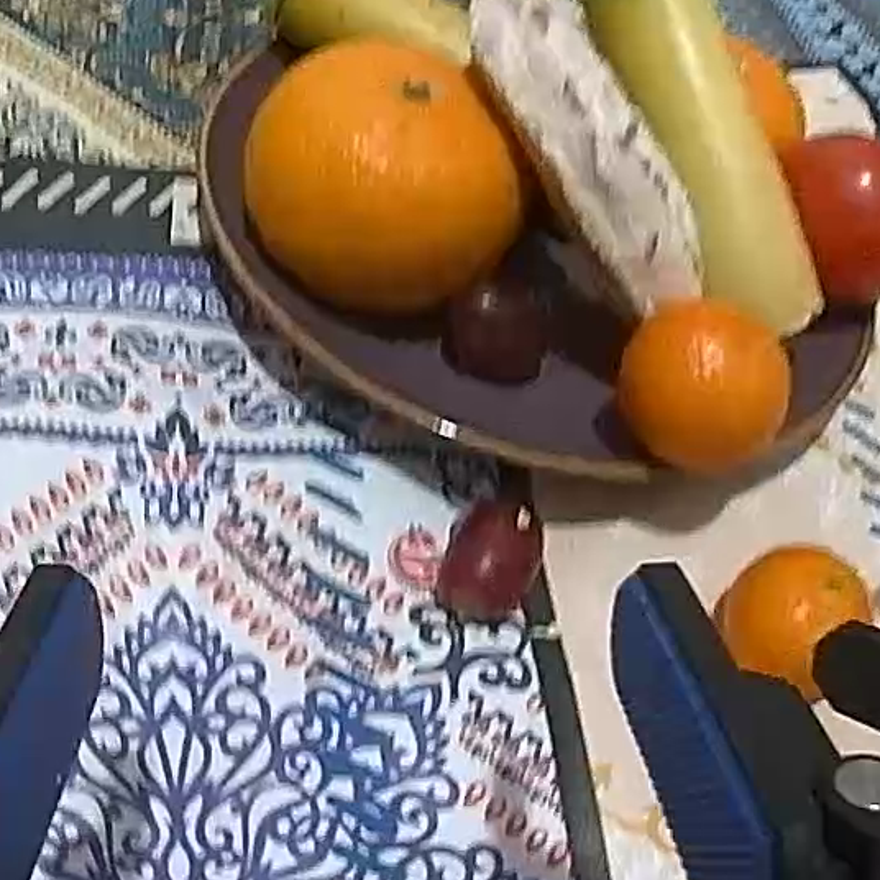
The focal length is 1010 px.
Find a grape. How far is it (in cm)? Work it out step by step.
Pixel: (493, 557)
Opposite edges: (466, 619), (517, 500)
Size in the image = √((517 − 466)² + (619 − 500)²) = 129 px
Physical size ≈ 2.8 cm
Depth = focal length × physical size ÷ size in the image = 1010 × 2.8 ÷ 129 = 21.9 cm
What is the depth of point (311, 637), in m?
0.202
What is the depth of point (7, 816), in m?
0.082
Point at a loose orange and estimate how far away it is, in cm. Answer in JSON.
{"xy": [792, 614], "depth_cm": 19.2}
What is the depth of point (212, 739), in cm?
18.4
